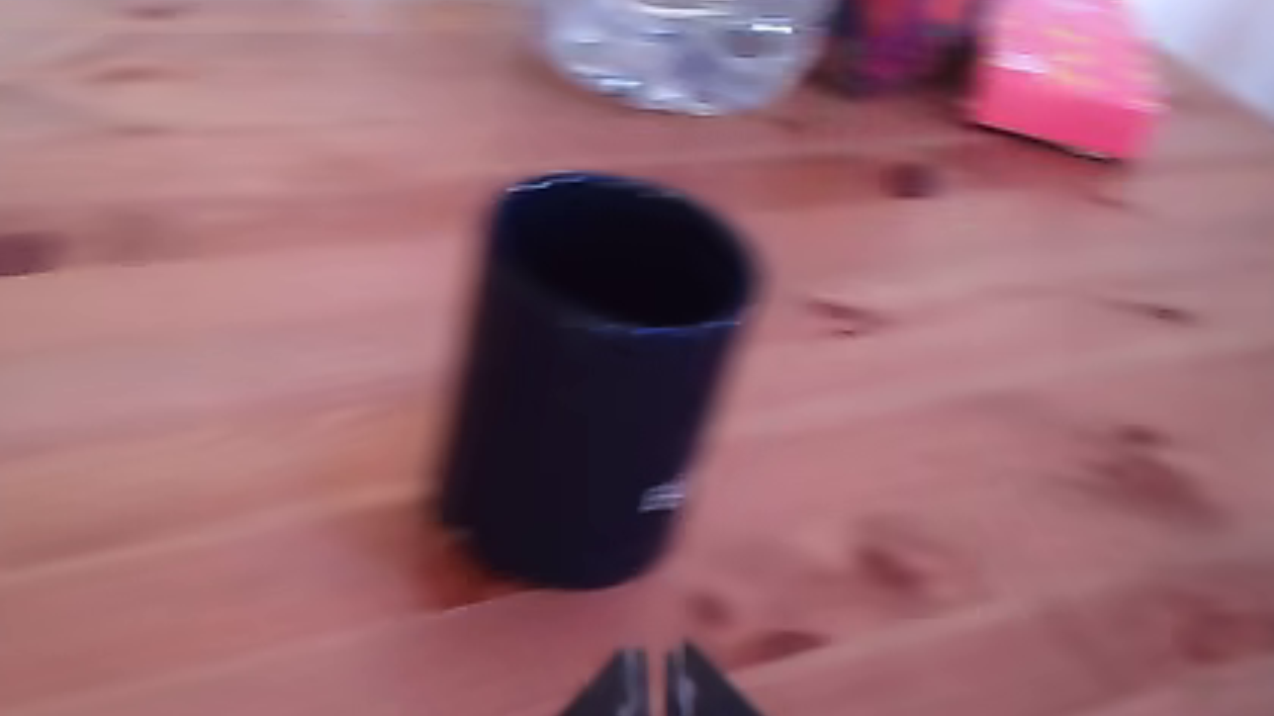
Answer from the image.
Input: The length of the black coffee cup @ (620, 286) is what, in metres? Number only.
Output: 0.124
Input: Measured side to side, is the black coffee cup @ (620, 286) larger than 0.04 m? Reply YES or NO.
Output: YES
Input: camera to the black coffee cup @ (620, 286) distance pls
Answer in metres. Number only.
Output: 0.430
